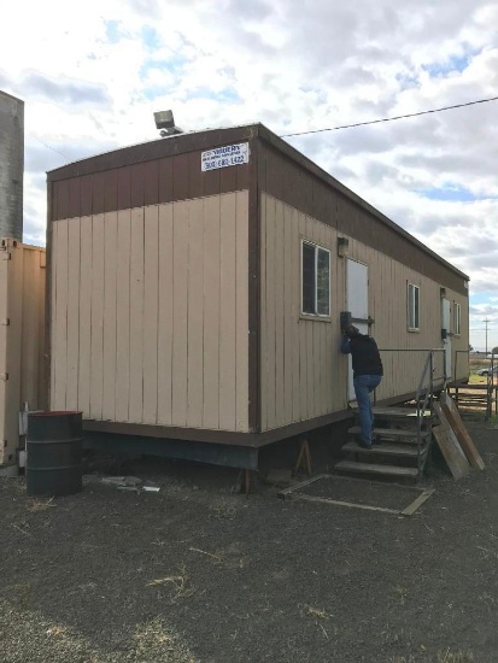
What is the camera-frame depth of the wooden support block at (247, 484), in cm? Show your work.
Edges: (247, 469), (247, 496)
True span across the view ≈ 28.8 cm
Span in the image = 496 - 469 = 27 px
Focal length ≈ 580 px
Distance from the camera = focal length · true span / span in the image = 580 · 28.8 / 27 = 618.7 cm
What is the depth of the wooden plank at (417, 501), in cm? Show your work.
Edges: (403, 516), (433, 489)
True span across the view ≈ 42.0 cm
Span in the image = √((433 - 403)² + (516 - 489)²) = 40 px
Distance from the camera = focal length · true span / span in the image = 580 · 42.0 / 40 = 609.0 cm
